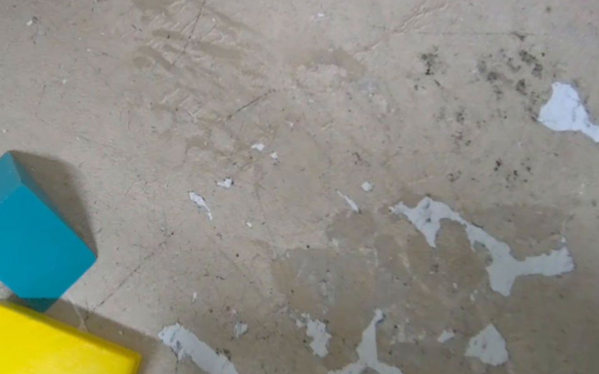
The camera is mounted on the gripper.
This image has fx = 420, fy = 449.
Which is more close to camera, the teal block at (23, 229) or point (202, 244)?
It's the teal block at (23, 229).

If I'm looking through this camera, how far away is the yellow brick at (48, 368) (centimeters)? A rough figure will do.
13 cm from the camera.

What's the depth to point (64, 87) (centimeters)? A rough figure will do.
Approximately 17 cm.

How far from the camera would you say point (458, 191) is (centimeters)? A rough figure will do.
Roughly 19 cm from the viewpoint.

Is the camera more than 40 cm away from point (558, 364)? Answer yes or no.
no

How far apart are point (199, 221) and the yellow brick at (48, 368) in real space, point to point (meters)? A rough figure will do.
It's about 0.07 m.

